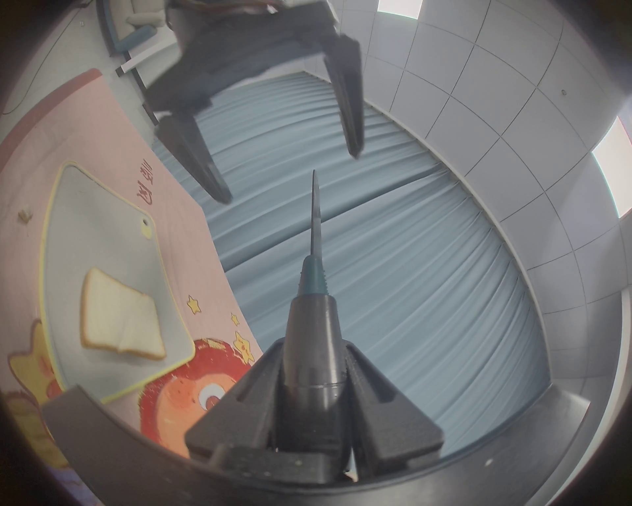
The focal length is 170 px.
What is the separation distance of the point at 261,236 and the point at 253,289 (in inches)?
13.17

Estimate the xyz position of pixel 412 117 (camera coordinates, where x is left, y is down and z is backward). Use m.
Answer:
(-1.023, -1.445, -1.373)

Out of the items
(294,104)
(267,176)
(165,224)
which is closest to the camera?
(165,224)

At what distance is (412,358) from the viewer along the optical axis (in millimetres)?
827

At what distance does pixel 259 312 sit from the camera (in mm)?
948

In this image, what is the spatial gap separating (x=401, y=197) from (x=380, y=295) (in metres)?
0.75

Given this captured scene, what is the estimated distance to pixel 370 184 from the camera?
122.7cm

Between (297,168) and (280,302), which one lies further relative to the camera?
(297,168)

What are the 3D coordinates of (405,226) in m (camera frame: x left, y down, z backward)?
(-0.619, -0.180, -1.106)

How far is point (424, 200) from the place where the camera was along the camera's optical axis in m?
1.18

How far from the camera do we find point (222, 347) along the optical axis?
278mm

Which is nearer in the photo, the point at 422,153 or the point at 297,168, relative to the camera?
the point at 297,168

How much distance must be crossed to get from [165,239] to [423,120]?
7.134 feet

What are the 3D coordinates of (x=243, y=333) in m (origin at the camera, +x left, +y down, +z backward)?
(0.191, 0.214, -0.402)

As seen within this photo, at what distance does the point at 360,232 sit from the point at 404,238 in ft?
1.03

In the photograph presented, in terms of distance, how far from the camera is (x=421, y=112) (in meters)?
1.25

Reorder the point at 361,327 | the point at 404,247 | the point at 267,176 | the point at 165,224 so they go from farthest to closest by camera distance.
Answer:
the point at 267,176 → the point at 404,247 → the point at 361,327 → the point at 165,224

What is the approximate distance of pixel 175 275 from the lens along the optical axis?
0.828 feet

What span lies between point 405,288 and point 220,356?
1018 millimetres

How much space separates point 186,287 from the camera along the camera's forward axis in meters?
0.27

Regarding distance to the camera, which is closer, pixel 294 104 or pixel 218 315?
pixel 218 315

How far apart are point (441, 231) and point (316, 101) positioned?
2.04 meters

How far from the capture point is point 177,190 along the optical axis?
0.42m
